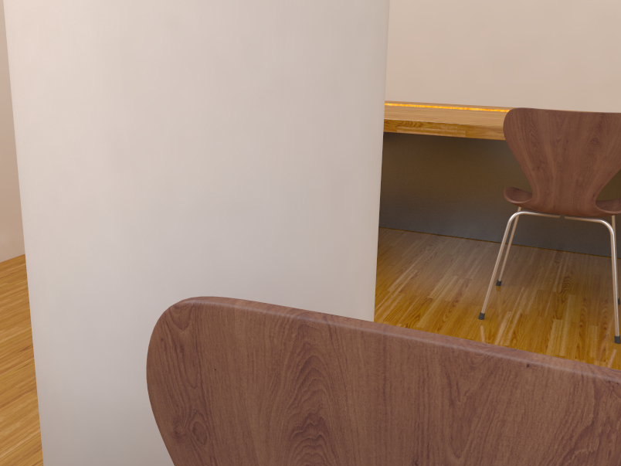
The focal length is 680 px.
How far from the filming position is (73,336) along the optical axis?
70cm

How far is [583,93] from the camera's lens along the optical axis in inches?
178

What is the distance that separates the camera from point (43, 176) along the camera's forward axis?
676mm

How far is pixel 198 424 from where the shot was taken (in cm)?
50

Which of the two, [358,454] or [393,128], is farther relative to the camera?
[393,128]

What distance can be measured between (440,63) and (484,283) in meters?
2.62

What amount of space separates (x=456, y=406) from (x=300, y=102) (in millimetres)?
326

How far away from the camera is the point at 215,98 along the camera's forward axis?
2.00 feet

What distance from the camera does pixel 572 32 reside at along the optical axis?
14.6 ft

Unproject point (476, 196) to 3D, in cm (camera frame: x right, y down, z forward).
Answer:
(76, -17, 313)

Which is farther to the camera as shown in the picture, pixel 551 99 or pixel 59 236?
pixel 551 99

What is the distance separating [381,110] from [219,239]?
0.25m

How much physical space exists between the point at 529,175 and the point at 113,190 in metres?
1.72

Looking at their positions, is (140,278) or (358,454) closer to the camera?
(358,454)

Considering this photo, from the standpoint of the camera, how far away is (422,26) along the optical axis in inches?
189

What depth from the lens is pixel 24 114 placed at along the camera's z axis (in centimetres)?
68

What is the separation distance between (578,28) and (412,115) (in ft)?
8.03

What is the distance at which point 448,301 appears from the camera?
2.42m

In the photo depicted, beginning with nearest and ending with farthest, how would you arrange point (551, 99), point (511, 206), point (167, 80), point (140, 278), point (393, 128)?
point (167, 80) < point (140, 278) < point (393, 128) < point (511, 206) < point (551, 99)

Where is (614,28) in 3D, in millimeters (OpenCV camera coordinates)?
(1920, -1289, 4349)

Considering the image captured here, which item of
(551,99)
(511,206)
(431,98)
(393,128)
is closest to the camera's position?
(393,128)

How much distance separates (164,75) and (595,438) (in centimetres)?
44

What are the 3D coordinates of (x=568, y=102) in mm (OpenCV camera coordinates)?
(1709, -864, 4555)
